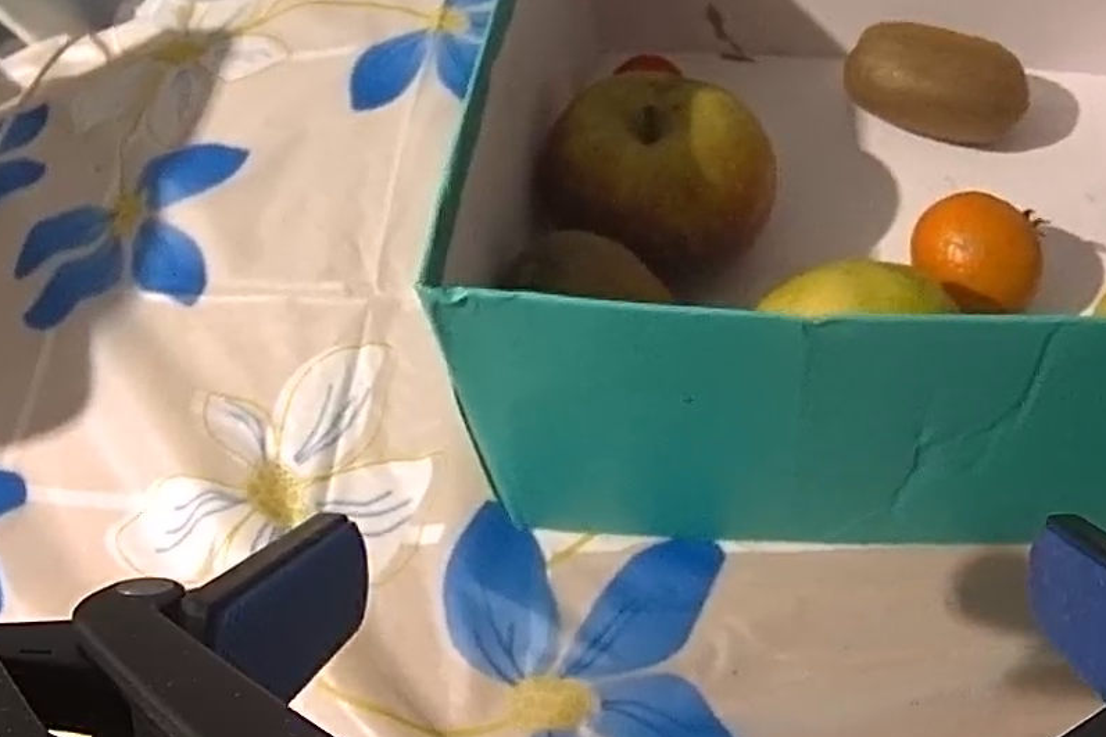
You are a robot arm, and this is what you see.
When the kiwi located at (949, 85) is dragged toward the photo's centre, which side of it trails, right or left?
Right.
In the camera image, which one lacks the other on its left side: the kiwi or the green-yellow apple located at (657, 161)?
The green-yellow apple.
